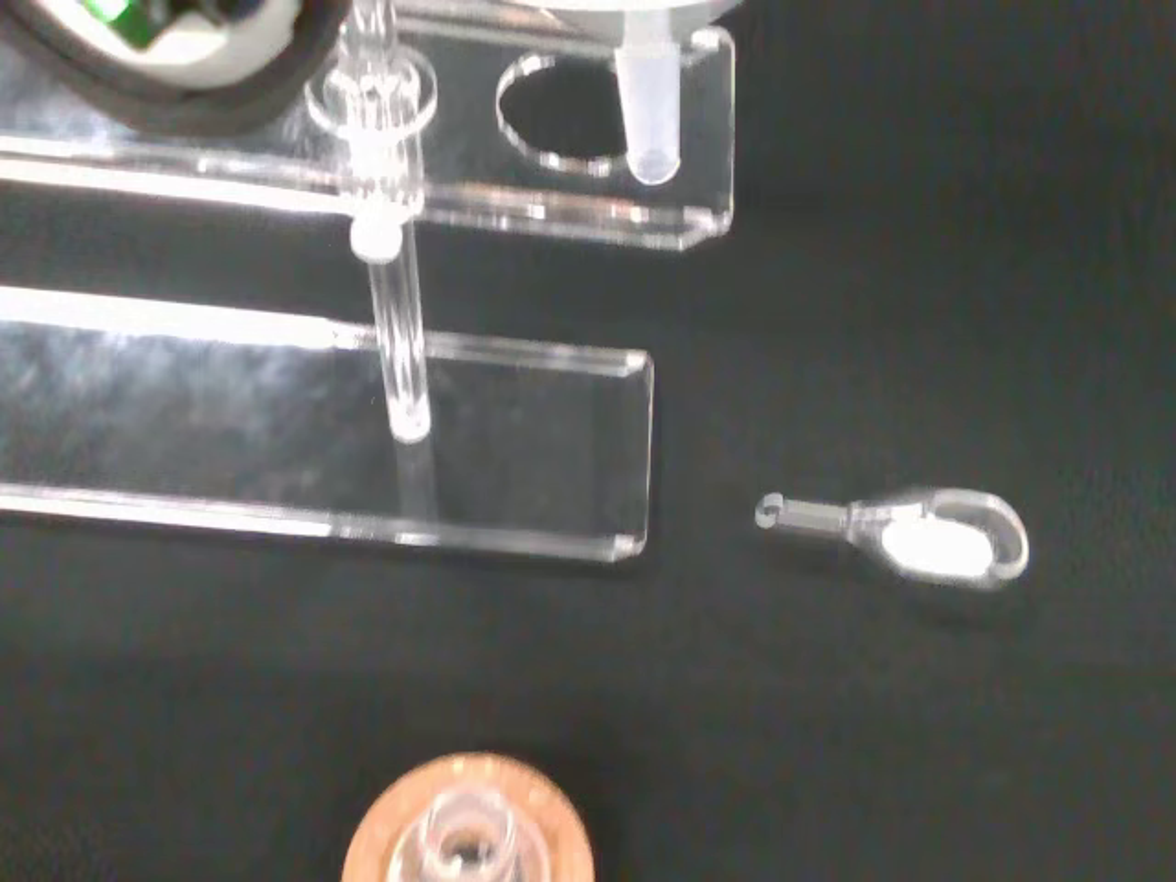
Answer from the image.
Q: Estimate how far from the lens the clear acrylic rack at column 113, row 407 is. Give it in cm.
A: ~46.0 centimeters
